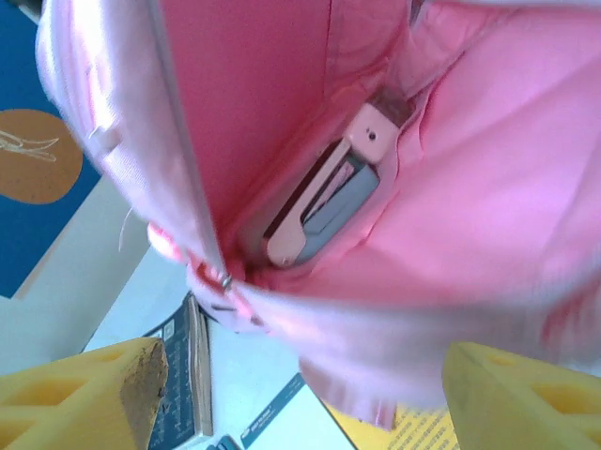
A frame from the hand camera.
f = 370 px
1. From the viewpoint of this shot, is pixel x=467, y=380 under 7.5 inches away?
yes
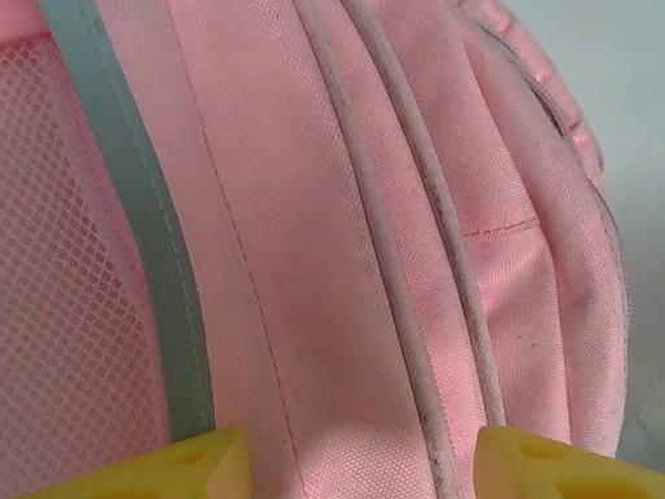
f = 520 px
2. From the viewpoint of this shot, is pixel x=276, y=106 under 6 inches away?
yes
